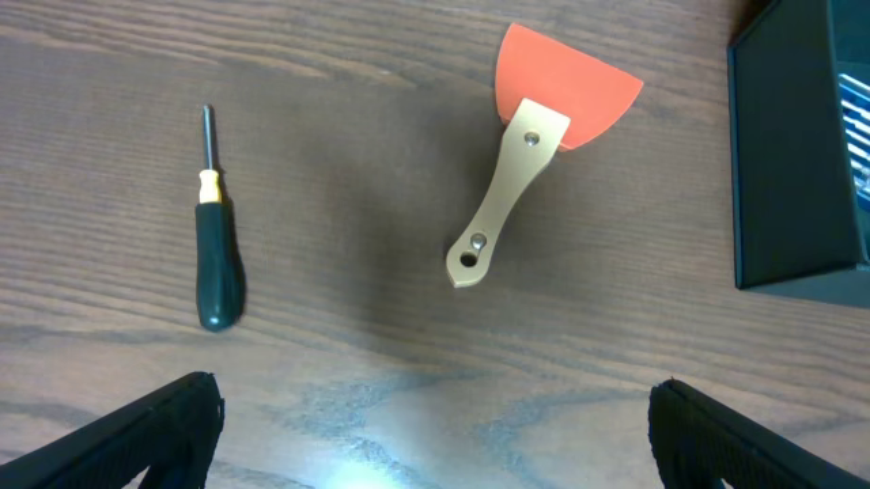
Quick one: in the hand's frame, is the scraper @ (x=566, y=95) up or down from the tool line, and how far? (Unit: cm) In the tool frame, the up-or-down offset from the tool line to the scraper is 3.3 centimetres up.
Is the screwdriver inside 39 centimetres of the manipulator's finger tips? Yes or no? Yes.
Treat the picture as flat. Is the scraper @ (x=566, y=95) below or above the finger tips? In the picture, the scraper @ (x=566, y=95) is above the finger tips.
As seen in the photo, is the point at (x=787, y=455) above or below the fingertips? In the photo, the point at (x=787, y=455) is below the fingertips.
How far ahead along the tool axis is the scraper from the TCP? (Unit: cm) The along-axis distance from the fingertips to the scraper works out to 23.4 centimetres.
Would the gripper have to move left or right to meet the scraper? To grasp the scraper, the jaws have to slide right.
